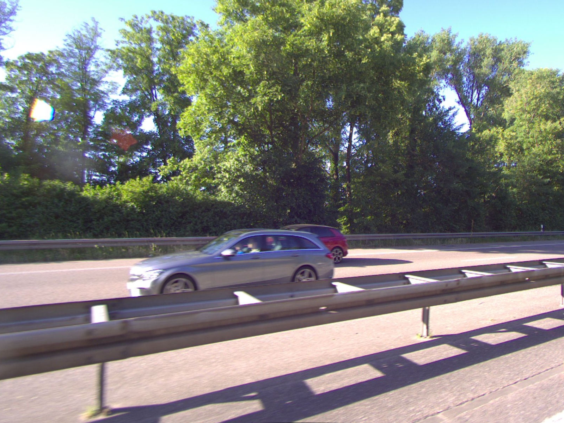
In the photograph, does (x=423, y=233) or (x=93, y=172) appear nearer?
(x=423, y=233)

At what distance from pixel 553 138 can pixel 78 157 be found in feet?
158

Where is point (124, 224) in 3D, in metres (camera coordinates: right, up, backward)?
(-7.32, -0.57, -16.77)

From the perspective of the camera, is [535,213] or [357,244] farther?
[535,213]

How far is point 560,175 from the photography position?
3474 centimetres

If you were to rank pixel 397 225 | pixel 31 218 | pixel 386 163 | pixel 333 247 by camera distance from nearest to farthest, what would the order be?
pixel 333 247
pixel 31 218
pixel 386 163
pixel 397 225

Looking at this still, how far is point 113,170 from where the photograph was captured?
31572 millimetres

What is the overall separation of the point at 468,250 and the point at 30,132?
1535 inches

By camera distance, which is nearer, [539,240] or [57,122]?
[539,240]

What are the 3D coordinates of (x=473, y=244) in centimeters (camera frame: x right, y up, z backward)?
(1196, -197, -2098)

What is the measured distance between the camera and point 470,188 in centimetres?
2578

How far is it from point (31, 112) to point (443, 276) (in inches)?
1787

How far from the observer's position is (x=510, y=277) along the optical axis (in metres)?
5.30

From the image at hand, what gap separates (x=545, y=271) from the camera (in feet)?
19.1

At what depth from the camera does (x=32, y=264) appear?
11853 mm

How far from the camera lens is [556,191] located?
33258 millimetres

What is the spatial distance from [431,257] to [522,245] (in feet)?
35.1

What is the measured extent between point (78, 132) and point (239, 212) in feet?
75.3

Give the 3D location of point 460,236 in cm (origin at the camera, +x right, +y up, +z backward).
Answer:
(1288, -172, -2426)

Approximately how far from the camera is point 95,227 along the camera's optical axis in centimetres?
1602

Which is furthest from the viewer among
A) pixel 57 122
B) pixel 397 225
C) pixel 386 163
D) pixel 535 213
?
pixel 57 122

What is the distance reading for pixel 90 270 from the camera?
35.3 ft

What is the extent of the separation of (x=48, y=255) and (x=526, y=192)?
37.1m
